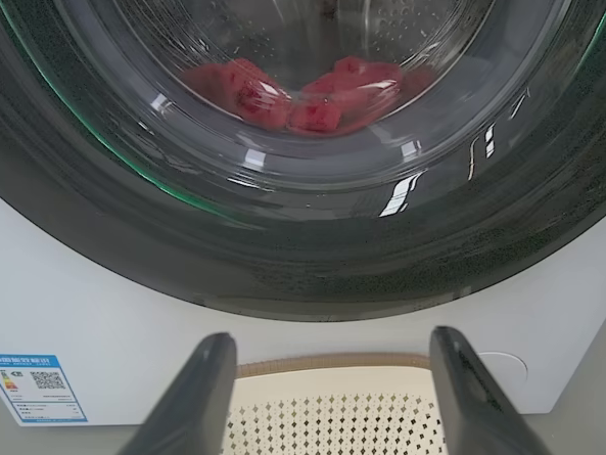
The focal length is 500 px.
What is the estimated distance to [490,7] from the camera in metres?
0.326

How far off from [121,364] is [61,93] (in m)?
0.250

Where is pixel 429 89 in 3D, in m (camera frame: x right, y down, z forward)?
(0.093, -0.101, 0.369)

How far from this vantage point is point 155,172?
1.069 feet

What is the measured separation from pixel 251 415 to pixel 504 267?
0.261 m

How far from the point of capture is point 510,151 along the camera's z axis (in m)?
0.311

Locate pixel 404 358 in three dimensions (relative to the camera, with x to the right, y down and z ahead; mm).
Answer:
(92, 121, 448)

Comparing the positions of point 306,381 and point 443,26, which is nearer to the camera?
point 443,26

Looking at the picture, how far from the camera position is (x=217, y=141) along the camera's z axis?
35.1 centimetres

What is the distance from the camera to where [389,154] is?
1.167 feet

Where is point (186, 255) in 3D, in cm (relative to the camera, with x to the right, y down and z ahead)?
(-7.7, 1.9, 33.9)

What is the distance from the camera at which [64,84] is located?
30.3 cm

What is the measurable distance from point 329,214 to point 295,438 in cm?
25.7

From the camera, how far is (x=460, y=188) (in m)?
0.321

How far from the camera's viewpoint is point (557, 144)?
29.9 centimetres

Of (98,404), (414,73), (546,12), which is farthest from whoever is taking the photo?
(98,404)

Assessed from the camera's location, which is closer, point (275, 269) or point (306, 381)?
point (275, 269)

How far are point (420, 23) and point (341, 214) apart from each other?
0.148 meters

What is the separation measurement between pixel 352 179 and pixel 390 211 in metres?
0.045

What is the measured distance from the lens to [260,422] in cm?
45.6

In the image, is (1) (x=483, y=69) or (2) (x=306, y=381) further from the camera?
(2) (x=306, y=381)

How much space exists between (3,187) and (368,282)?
23.7 cm

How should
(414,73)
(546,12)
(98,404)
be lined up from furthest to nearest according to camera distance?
(98,404) → (414,73) → (546,12)
